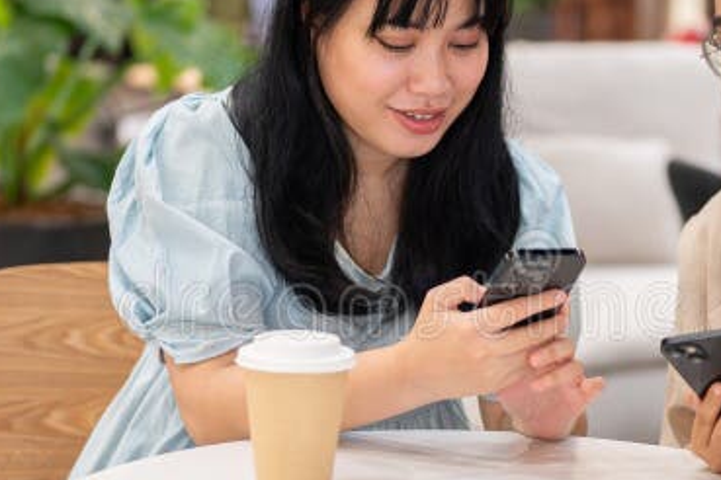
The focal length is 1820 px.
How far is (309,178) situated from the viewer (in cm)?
206

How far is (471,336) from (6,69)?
2.89m

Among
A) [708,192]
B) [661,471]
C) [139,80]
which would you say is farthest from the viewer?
[139,80]

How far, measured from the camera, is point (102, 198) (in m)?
5.83

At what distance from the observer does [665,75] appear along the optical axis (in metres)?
5.50

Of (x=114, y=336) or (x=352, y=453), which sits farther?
(x=114, y=336)

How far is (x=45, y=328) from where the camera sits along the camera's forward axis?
227 centimetres

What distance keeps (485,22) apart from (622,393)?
8.31 ft

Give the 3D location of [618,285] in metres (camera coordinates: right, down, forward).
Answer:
(0.68, 0.12, 4.77)

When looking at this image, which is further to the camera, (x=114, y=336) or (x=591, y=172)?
(x=591, y=172)

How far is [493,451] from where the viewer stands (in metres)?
1.82

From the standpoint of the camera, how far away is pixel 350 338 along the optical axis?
6.80 ft

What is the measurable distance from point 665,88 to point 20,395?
356 cm

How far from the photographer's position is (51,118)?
4934 millimetres

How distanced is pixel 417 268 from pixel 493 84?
0.24 metres

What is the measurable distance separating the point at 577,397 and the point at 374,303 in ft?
1.11

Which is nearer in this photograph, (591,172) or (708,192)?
(708,192)

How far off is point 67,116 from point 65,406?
257 centimetres

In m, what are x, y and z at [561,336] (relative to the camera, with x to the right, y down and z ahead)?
(0.19, 0.09, 1.74)

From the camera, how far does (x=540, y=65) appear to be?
5419mm

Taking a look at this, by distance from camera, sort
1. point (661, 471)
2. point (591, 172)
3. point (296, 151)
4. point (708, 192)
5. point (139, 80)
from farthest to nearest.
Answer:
1. point (139, 80)
2. point (591, 172)
3. point (708, 192)
4. point (296, 151)
5. point (661, 471)

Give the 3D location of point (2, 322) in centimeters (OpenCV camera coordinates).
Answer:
(-44, 10, 224)

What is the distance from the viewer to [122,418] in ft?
6.79
